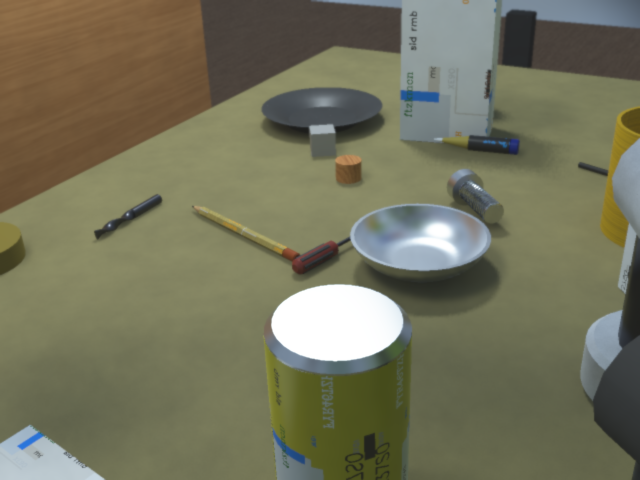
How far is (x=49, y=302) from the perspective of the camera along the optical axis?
588mm

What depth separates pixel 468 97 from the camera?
31.87 inches

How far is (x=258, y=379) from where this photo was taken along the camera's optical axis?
1.635ft

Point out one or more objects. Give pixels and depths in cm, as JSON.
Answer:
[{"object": "cylinder", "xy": [348, 169], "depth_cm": 75.1}, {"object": "pencil", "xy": [247, 233], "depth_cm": 66.0}]

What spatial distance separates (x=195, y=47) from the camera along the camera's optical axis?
134.0 cm

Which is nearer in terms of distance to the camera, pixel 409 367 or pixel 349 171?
pixel 409 367

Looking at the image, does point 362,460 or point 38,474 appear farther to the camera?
point 38,474

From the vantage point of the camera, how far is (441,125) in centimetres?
83.3

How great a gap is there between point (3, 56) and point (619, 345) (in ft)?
2.828

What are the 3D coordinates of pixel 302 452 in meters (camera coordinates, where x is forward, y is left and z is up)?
(0.341, 0.008, -0.094)

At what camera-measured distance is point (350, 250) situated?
64.2cm

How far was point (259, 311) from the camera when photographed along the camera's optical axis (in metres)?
0.567

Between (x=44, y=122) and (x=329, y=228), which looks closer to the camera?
(x=329, y=228)

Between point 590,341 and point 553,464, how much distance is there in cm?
8.3

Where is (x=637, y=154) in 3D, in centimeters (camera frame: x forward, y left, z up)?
(42.7, -17.6, 4.7)

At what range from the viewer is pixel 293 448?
0.344 meters

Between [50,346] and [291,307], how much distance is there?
10.24 inches

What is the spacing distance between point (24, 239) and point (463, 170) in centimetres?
39.7
